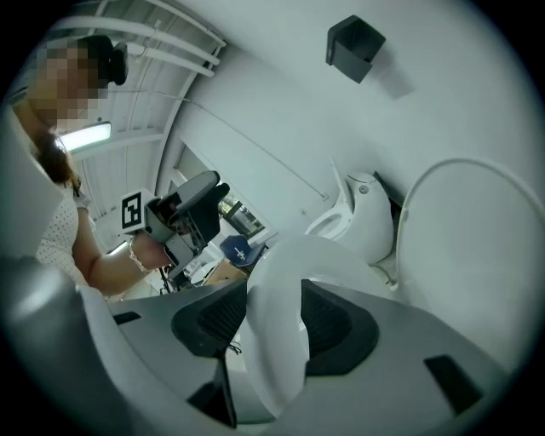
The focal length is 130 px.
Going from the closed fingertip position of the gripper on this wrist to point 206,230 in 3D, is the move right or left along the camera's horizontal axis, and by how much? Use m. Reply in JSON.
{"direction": "left", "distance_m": 0.114}

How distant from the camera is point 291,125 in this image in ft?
3.856

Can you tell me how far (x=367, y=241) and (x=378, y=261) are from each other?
29.5 cm

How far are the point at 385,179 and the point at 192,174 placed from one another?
2800 mm

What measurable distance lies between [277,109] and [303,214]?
4.156 feet

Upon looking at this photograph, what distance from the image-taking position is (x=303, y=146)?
124.5 cm

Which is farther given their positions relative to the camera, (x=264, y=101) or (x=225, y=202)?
(x=225, y=202)

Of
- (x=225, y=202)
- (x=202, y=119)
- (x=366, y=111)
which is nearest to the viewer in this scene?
(x=366, y=111)

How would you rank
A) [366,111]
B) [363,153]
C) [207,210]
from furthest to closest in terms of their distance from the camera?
[363,153] → [366,111] → [207,210]

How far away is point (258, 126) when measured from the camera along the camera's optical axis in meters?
1.276

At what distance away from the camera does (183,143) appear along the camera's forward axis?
179.8 centimetres

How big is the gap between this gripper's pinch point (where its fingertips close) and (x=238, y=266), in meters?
1.717

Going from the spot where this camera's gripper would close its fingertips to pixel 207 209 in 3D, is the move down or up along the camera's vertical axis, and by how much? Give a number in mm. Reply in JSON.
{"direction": "up", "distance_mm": 68}

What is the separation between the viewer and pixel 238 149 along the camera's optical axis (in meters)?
1.486

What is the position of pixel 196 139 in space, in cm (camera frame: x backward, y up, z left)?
(-157.1, 115.1, 112.0)

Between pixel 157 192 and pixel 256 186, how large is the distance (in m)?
2.579

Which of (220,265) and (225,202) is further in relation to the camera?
(225,202)

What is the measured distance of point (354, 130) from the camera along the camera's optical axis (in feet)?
2.554

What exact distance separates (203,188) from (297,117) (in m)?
1.410

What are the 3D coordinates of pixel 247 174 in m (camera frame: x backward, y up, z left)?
(-1.624, 0.551, 0.325)

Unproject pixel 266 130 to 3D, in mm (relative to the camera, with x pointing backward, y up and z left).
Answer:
(-1274, 960, 58)

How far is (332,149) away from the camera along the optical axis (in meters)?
1.163

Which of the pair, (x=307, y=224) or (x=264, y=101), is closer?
(x=264, y=101)

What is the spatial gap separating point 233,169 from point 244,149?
0.314 meters

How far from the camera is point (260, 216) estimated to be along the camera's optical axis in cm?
188.2

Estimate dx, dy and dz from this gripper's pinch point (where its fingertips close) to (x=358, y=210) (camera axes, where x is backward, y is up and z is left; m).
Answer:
(-0.513, 0.087, -0.475)

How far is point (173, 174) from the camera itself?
6.832 feet
